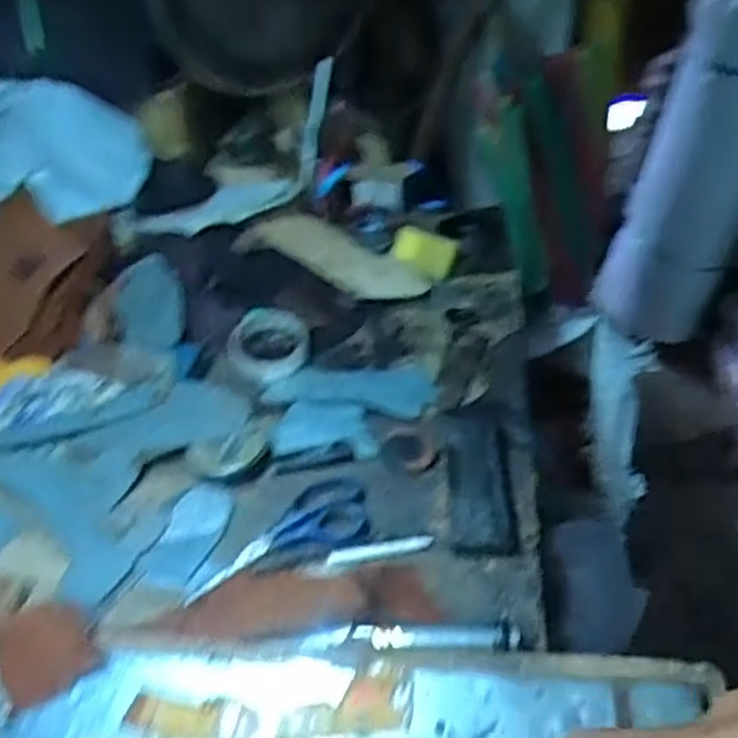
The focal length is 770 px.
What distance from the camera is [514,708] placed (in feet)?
1.644

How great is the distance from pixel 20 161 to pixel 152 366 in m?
0.428

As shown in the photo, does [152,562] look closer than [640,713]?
No

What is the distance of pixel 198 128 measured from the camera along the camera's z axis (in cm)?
117.8

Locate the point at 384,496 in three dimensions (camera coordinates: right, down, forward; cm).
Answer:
(1.4, 11.4, 69.0)

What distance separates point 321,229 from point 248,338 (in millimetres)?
216

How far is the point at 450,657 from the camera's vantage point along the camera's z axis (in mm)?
543

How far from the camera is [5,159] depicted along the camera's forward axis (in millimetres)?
1058

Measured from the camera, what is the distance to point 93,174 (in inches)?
42.28

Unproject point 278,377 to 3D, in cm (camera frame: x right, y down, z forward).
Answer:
(-10.1, 1.0, 85.8)

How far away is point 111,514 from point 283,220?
474mm

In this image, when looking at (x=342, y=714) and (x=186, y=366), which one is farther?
(x=186, y=366)

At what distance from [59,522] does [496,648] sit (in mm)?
413

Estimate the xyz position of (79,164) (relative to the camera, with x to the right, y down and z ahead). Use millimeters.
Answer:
(-402, -284, 1065)

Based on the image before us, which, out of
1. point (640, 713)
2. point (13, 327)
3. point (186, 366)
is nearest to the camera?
point (640, 713)

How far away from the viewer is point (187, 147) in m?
1.167

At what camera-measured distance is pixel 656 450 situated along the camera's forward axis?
1922 millimetres

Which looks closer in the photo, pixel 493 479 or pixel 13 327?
pixel 493 479

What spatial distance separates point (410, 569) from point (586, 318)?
1.875 ft

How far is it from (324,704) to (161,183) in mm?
809

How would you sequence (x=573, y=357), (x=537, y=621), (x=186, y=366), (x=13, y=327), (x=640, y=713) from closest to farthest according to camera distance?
1. (x=640, y=713)
2. (x=537, y=621)
3. (x=186, y=366)
4. (x=13, y=327)
5. (x=573, y=357)

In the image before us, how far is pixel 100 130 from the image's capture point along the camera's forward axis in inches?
40.71

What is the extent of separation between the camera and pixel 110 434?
77.4 cm
